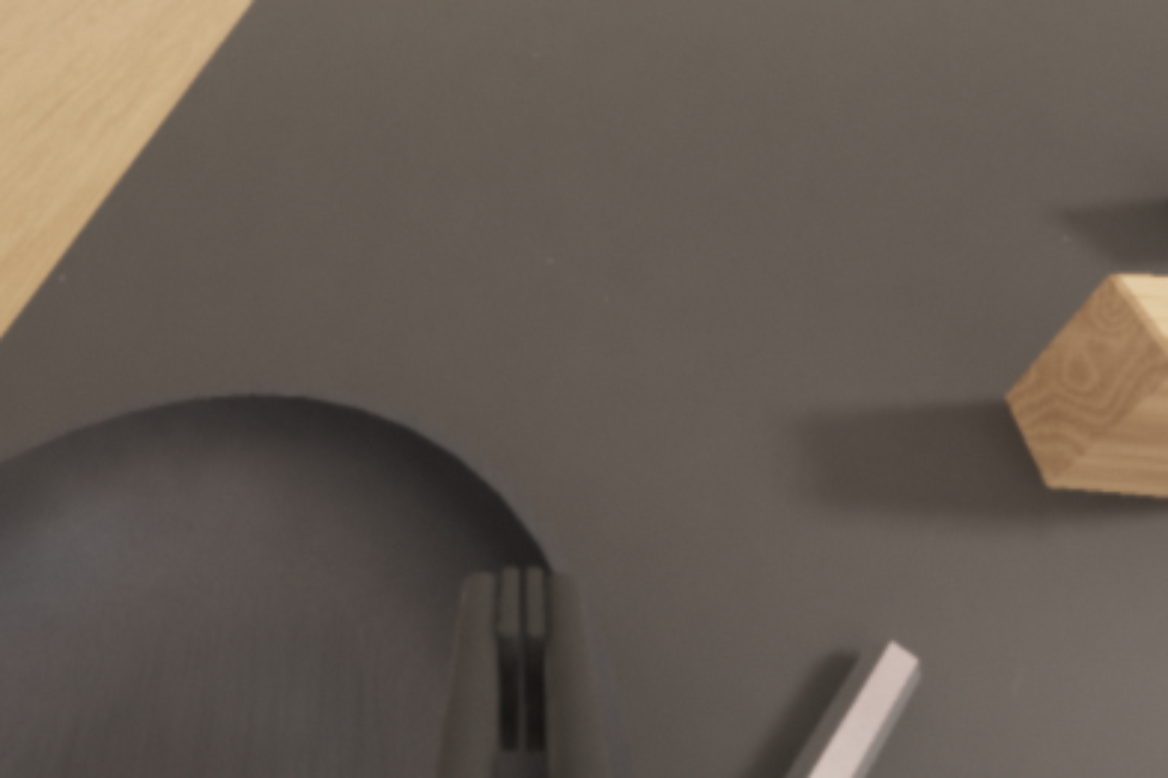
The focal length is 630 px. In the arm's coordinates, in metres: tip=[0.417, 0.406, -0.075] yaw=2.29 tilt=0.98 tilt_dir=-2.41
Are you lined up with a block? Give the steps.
Block: pixel (1154, 391)
Where the gripper would land if it went straight down: (525, 676)
Gap right in the image ≈ 0.120 m
Gap up in the image ≈ 0.046 m
Image right, in the arm's axes = (cos(yaw), sin(yaw)) = (cos(2.29), sin(2.29)) = (-0.659, 0.752)
Image up, in the arm's axes = (-sin(yaw), cos(yaw)) = (-0.752, -0.659)
Move = gap right × image right + gap up × image up = 0.120 × (-0.659, 0.752) + 0.046 × (-0.752, -0.659) = (-0.114, 0.060) m
Target = tip + move = (0.417, 0.406) + (-0.114, 0.060) = (0.303, 0.466) m
Length of the move = √((-0.114)² + 0.060²) = 0.129 m
Lined up (within 0.02 m)? 0.129 ≥ 0.02, so no
